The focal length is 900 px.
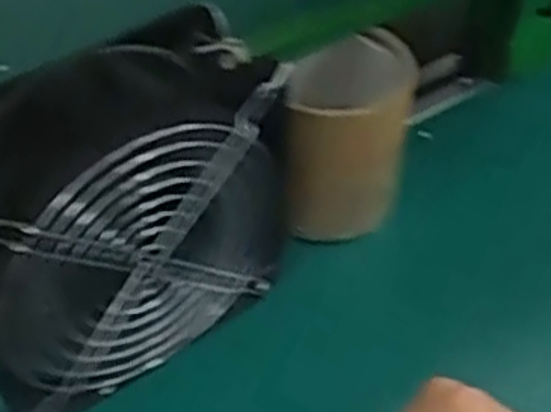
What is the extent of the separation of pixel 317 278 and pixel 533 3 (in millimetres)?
205

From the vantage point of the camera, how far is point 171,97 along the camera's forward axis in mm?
361

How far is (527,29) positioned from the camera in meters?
0.539

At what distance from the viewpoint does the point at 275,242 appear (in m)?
0.450

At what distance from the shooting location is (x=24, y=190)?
1.128 feet

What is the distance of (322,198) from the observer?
0.467m

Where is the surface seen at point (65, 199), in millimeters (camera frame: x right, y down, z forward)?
(-84, -2, 361)

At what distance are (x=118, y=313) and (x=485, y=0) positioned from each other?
28.0 centimetres

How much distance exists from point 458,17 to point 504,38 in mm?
34

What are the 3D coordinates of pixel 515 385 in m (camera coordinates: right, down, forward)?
(0.177, 0.132, 0.664)

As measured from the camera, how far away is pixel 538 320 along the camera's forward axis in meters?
0.666

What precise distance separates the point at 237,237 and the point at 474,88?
0.808ft

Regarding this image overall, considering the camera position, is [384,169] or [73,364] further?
[384,169]

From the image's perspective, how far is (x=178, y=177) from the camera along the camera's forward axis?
0.362 meters

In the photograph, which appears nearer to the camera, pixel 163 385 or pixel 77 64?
pixel 77 64

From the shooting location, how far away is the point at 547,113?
582 millimetres

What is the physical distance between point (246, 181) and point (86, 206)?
70 millimetres

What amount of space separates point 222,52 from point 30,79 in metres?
0.080

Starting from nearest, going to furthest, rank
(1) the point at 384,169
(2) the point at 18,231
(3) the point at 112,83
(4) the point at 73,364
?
(2) the point at 18,231, (3) the point at 112,83, (4) the point at 73,364, (1) the point at 384,169

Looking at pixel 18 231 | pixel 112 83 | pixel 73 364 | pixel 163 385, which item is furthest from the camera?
pixel 163 385

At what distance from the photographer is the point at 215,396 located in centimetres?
43.5

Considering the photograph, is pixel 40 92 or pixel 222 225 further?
pixel 222 225

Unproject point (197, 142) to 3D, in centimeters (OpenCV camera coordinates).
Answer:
(-3.1, -2.5, 35.5)
